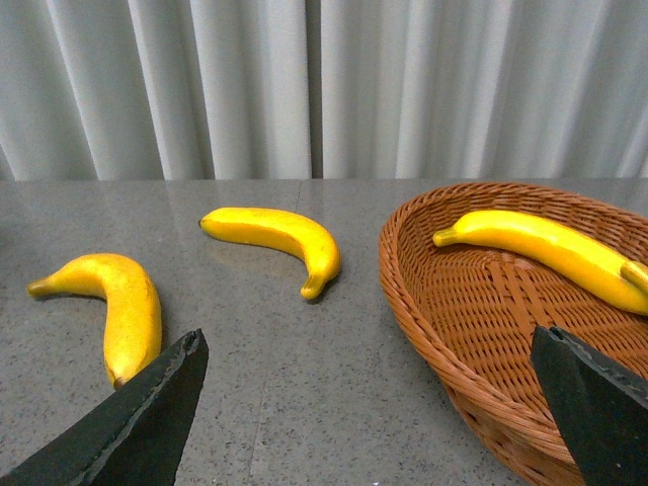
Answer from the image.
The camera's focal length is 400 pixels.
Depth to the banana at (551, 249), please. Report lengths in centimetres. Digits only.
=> 37.3
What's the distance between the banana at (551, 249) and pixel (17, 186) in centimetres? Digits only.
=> 74.4
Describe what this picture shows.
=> A robot gripper's dark fingers reach over a speckled gray surface with yellow bananas and a brown woven basket, in front of a pale curtain-like backdrop.
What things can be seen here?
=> There are bananas, a brown woven basket, a gray speckled surface, a pale curtain-like backdrop and two dark gripper fingers.
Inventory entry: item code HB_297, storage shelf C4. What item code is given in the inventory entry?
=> HB_297
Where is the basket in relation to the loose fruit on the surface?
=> The woven basket is to the right of the two loose bananas.
